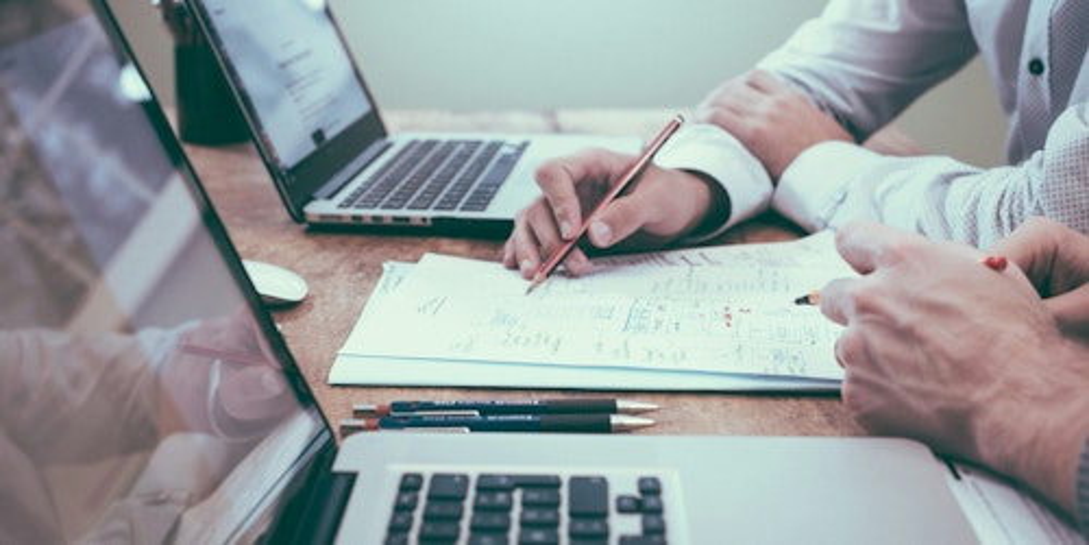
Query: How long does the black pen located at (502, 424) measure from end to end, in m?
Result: 0.143 meters
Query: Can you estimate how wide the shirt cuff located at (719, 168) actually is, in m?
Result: 0.067 meters
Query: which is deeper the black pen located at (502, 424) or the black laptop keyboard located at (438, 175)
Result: the black laptop keyboard
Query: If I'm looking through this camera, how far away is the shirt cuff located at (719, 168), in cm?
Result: 82.2 centimeters
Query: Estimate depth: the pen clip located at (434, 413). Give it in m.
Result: 0.587 meters
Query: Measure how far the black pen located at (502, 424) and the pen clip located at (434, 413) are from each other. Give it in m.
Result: 0.035 meters
